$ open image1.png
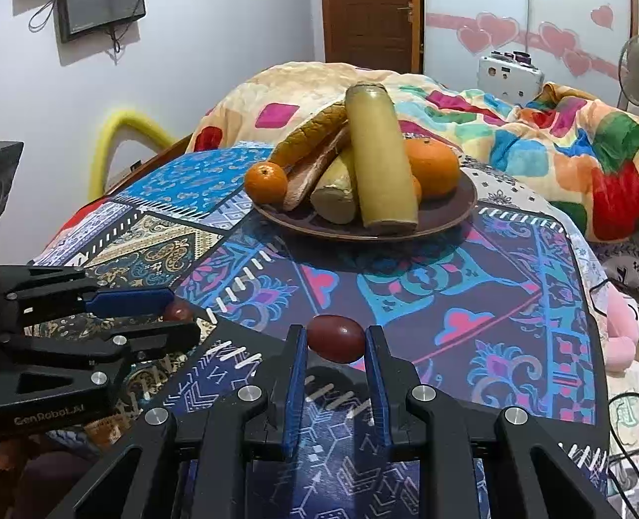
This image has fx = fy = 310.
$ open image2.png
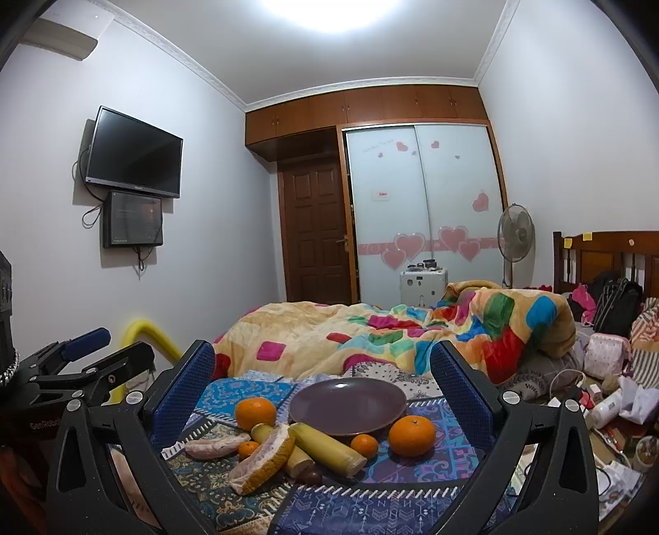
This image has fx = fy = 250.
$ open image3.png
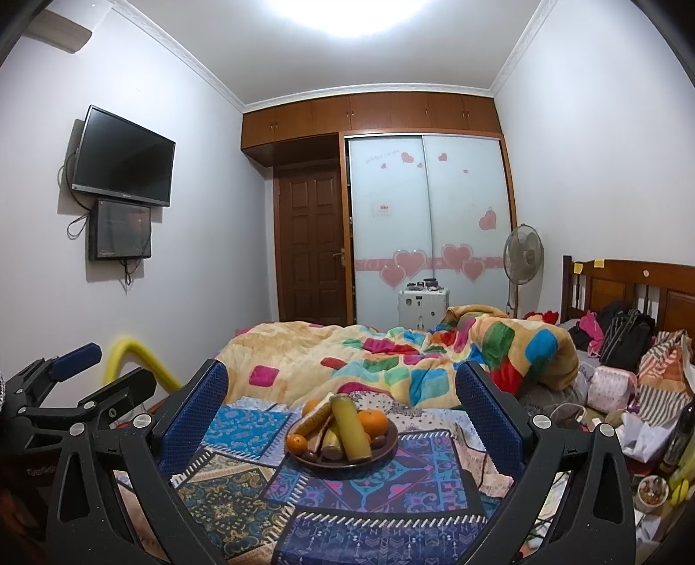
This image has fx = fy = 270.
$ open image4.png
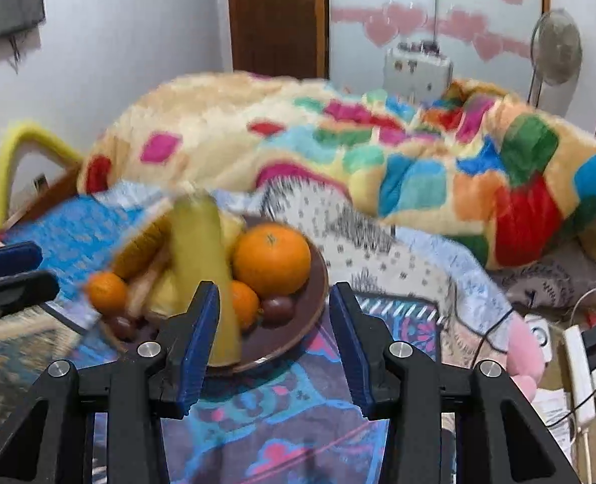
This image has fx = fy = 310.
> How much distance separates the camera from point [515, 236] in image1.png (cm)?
21.2
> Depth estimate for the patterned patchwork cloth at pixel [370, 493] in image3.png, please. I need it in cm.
28.7
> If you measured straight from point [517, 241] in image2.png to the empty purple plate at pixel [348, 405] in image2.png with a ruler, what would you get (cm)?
177.8
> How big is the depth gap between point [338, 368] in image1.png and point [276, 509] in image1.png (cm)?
5.2
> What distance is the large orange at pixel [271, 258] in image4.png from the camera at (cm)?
23.0
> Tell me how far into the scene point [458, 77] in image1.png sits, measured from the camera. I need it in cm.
158.8
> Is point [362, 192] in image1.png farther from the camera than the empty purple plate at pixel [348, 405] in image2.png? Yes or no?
No
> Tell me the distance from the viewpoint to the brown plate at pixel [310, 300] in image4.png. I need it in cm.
23.8
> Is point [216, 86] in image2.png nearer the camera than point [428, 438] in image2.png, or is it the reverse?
point [428, 438] in image2.png
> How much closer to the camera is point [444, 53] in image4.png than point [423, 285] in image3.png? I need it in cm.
51.9
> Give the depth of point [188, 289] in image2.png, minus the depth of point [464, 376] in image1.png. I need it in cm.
147.5
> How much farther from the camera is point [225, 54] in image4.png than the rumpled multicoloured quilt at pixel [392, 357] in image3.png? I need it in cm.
145.4
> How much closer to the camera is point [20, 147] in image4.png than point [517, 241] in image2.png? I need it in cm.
57.0
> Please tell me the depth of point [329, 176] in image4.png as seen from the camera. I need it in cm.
48.4
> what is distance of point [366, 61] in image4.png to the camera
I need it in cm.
170.0
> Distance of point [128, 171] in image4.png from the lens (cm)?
60.2
